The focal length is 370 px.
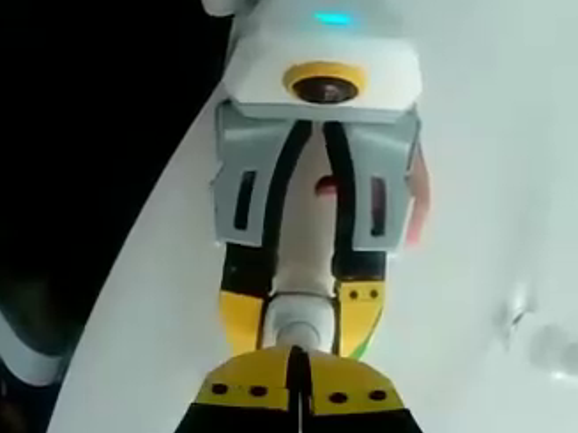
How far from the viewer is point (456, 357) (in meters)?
0.237

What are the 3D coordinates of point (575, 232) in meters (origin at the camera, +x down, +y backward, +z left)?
(0.020, -0.233, -0.223)

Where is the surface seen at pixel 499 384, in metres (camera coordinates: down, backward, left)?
(0.135, -0.235, -0.156)

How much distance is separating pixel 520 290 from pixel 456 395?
0.296 feet

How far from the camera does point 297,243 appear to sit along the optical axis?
0.243 metres

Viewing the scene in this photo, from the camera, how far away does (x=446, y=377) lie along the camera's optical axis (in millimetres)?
237

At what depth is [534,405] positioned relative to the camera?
0.233 m

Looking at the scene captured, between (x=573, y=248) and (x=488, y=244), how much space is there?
0.083 metres

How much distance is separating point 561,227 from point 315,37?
0.820 ft

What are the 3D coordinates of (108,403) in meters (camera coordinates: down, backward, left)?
(0.151, -0.245, 0.142)

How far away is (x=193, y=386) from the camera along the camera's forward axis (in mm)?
242

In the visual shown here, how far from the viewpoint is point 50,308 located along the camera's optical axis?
0.319 meters

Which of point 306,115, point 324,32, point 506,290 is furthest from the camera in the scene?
point 506,290

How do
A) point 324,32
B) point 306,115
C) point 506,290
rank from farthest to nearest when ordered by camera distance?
point 506,290 > point 306,115 > point 324,32

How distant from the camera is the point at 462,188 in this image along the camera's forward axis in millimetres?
237

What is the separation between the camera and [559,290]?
0.765ft

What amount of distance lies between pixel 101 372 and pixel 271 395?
8.91 inches

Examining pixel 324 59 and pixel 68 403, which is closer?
pixel 324 59

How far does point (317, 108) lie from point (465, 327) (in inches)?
7.48

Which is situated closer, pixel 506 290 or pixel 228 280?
pixel 228 280

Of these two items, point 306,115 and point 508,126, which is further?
point 508,126

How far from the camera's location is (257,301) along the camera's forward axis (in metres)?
0.165
